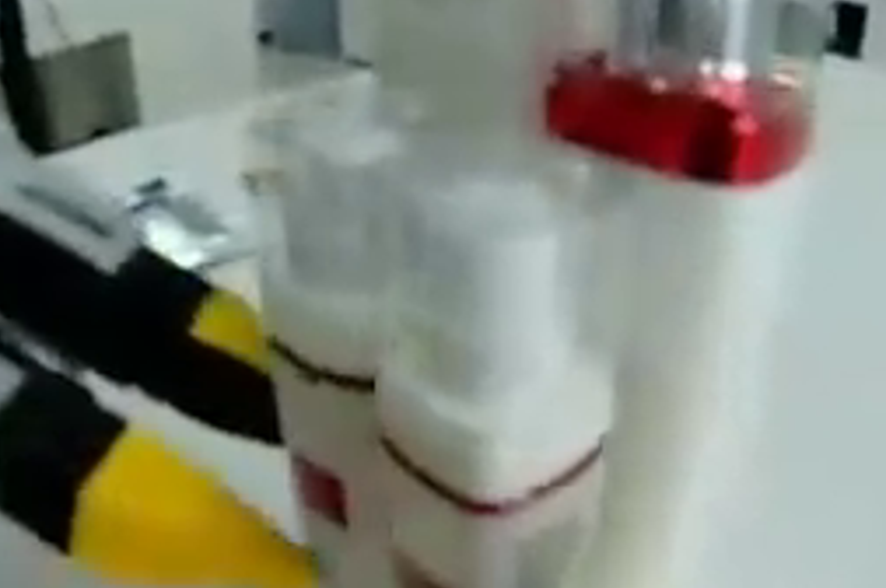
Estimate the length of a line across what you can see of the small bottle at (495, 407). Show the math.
Real size: about 3.2 cm
Endpoints: (379, 407), (607, 407)
Apparent size = 607 - 379 = 228 px
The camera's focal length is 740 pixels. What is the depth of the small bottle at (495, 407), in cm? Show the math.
Distance = focal length * real size / apparent size = 740 * 3.2 / 228 = 10.4 cm
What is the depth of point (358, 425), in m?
0.122
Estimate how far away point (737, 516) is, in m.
0.206
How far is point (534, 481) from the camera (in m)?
0.097
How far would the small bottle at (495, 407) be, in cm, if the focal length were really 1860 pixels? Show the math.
Distance = focal length * real size / apparent size = 1860 * 3.2 / 228 = 26.1 cm
